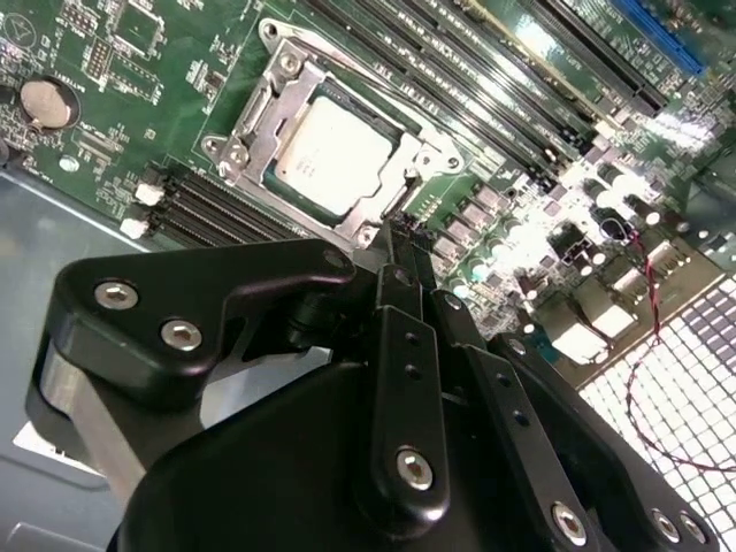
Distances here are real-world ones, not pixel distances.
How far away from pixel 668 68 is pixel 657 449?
0.155m

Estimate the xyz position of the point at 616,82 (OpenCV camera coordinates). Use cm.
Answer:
(10.0, -7.6, 18.0)

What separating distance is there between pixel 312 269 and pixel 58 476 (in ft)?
0.350

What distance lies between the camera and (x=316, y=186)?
0.206 metres

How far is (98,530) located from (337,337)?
0.093 m

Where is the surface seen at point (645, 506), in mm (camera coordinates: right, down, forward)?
(50, 41, 80)

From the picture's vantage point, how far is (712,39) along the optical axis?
0.173m

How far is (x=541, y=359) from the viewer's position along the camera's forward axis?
0.119 meters

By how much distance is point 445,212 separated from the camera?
21.9 cm

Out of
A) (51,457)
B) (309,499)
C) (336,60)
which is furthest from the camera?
(336,60)

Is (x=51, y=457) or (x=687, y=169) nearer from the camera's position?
(x=51, y=457)

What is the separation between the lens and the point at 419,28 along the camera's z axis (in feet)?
0.580

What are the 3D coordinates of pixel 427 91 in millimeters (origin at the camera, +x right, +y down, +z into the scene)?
(25, -76, 189)

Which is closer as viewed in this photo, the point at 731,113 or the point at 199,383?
the point at 199,383

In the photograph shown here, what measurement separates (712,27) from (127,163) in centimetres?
24.9

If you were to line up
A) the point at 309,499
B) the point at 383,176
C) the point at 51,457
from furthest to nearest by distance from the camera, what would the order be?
the point at 383,176 → the point at 51,457 → the point at 309,499

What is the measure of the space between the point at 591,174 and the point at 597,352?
8.7cm

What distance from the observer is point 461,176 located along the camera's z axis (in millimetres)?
210

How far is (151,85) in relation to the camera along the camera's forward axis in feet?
0.633

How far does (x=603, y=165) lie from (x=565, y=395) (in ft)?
0.458

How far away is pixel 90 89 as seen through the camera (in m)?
0.194

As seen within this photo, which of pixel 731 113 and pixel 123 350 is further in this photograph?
pixel 731 113

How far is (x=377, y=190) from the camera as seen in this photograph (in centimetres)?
20.8
